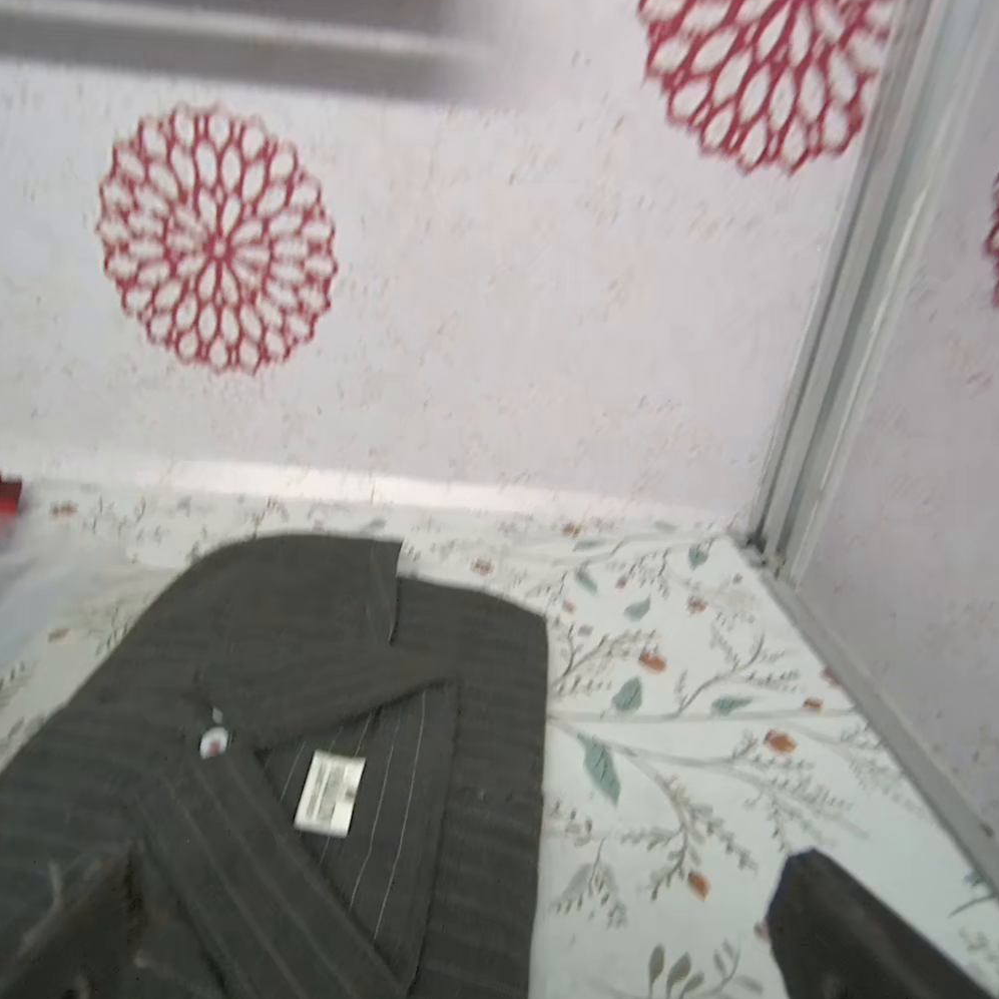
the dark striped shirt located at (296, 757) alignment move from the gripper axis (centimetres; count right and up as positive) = -7, -13
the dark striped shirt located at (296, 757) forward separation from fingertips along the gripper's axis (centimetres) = 15
